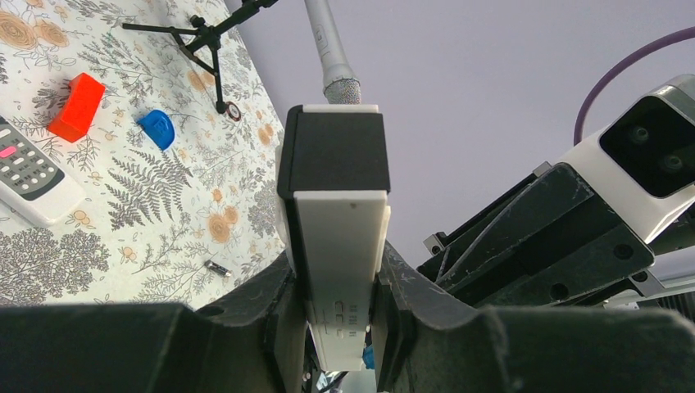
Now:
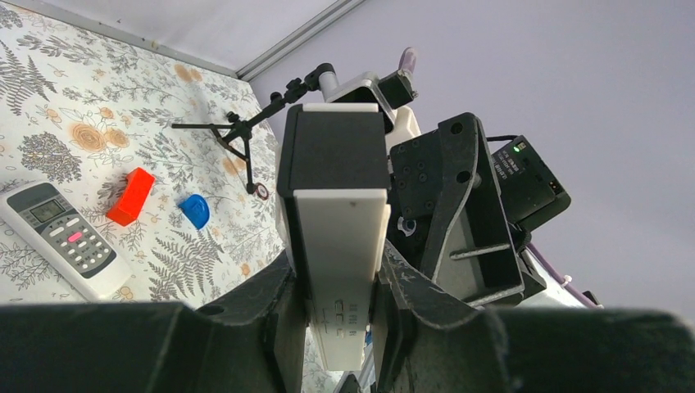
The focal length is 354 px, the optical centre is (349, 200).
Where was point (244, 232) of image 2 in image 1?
[215, 156]
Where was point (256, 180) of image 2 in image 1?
[226, 98]
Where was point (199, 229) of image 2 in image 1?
[163, 150]
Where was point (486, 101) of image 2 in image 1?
[482, 22]
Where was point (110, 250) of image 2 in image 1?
[56, 170]
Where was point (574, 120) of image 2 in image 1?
[571, 49]
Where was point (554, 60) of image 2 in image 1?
out of view
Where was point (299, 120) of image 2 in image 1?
on the gripper
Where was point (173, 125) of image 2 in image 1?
[124, 25]
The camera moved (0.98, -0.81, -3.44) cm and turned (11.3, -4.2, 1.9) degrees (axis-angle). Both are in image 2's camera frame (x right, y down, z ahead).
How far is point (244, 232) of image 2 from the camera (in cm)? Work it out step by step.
Match in image 1: (215, 156)
Lens distortion: small
With the camera's turn undone = (215, 156) rotated by (-11.3, 4.2, -1.9) degrees = (244, 230)
Parallax in y = 230 - 232 = -2 px, too small to triangulate
Depth by eye ≈ 63.2 cm
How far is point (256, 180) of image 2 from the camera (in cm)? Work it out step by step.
Match in image 1: (226, 98)
Lens distortion: small
With the camera's turn undone = (226, 98) rotated by (-11.3, 4.2, -1.9) degrees = (256, 175)
Parallax in y = 175 - 180 = -5 px, too small to triangulate
Depth by eye ≈ 74.6 cm
